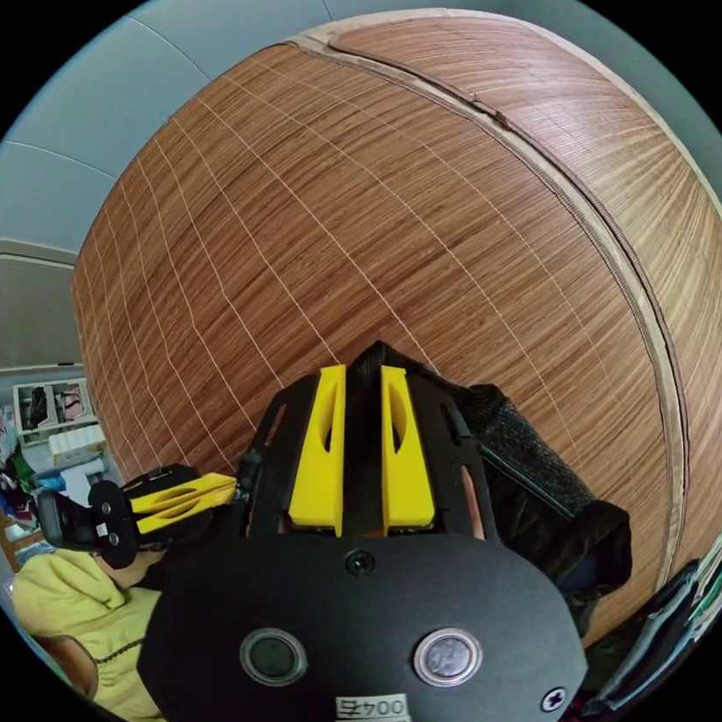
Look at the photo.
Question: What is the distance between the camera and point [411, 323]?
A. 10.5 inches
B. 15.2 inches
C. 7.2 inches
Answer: C. 7.2 inches

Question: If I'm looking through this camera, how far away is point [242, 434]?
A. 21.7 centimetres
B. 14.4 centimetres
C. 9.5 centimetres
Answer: A. 21.7 centimetres

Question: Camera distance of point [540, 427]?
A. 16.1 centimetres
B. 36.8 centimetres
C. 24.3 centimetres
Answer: A. 16.1 centimetres

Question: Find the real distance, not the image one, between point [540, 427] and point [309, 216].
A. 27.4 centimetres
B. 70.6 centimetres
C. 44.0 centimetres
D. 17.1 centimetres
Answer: A. 27.4 centimetres

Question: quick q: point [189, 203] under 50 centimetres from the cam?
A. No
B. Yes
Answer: B. Yes

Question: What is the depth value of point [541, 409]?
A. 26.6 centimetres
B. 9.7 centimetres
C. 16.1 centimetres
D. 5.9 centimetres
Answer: C. 16.1 centimetres

